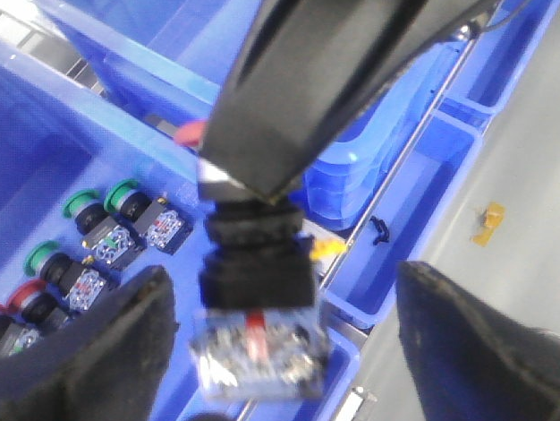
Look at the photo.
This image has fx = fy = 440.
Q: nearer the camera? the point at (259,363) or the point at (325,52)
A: the point at (325,52)
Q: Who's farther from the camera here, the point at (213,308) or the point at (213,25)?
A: the point at (213,25)
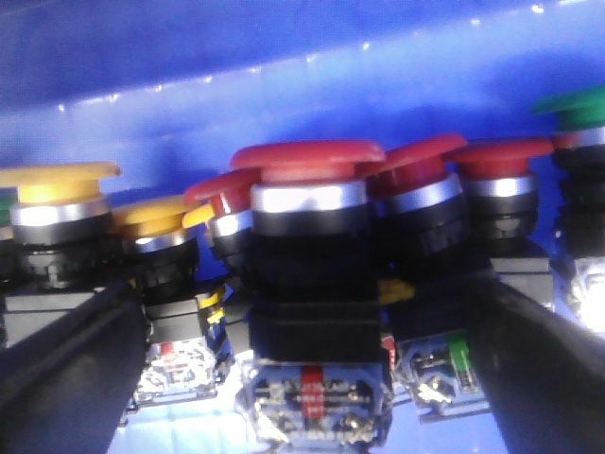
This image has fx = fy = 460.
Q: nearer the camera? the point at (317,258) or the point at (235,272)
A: the point at (317,258)
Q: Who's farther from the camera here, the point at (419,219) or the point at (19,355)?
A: the point at (419,219)
